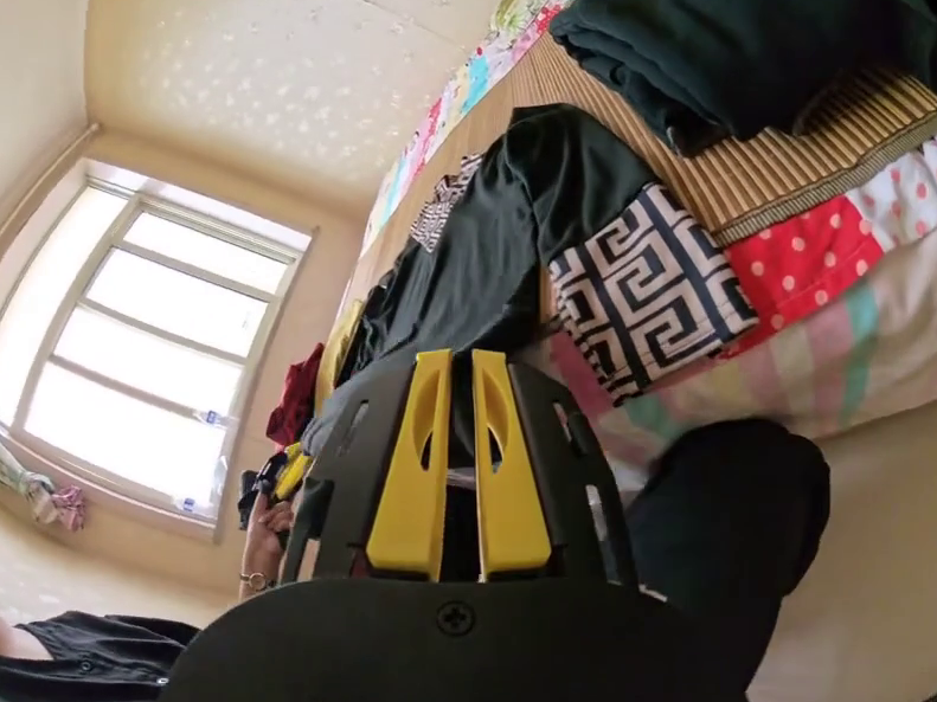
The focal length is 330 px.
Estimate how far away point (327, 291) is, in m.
2.185
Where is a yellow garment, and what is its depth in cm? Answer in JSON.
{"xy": [338, 349], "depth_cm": 93.2}
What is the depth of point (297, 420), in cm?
99.2
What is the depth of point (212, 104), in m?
1.507
